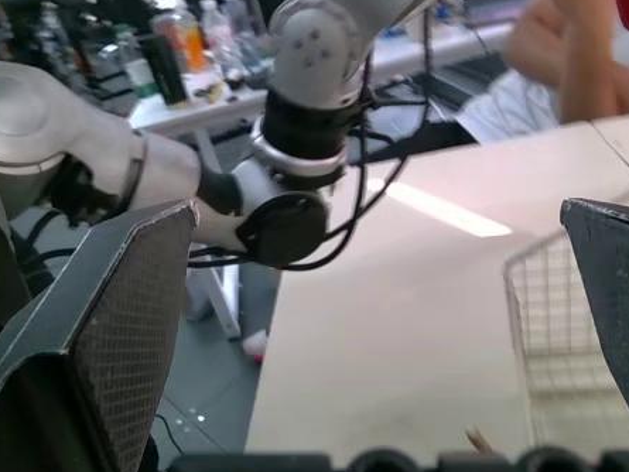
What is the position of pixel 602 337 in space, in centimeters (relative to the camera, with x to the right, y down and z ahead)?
(4.6, 1.6, 8.7)

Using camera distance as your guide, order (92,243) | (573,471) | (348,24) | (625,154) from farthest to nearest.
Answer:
(625,154)
(348,24)
(92,243)
(573,471)

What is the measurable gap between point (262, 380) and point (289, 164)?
8.00 inches

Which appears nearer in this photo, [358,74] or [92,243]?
[92,243]

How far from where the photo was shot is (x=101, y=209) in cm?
32.5

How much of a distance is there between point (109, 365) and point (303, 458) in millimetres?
30

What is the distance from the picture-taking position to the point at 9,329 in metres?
0.065

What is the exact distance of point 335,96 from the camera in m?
0.321

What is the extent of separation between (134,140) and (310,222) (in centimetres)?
12.3

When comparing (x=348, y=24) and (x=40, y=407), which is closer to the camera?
(x=40, y=407)

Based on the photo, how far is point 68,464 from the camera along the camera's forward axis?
66 mm

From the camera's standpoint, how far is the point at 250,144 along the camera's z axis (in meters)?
0.377

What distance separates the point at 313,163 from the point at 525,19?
83.4cm

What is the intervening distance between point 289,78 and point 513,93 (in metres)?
0.862

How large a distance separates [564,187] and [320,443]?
1.253 ft

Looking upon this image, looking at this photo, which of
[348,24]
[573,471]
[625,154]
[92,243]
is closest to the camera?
[573,471]

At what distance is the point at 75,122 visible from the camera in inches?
12.10

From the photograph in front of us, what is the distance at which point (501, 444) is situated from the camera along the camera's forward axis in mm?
363

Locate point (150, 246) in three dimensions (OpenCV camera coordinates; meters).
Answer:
(-0.024, 0.001, 0.084)

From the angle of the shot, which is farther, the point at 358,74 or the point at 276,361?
the point at 276,361

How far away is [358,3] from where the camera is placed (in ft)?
0.936

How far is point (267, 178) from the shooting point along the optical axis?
1.206ft

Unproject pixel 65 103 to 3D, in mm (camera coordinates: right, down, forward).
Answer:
(-136, -73, 305)
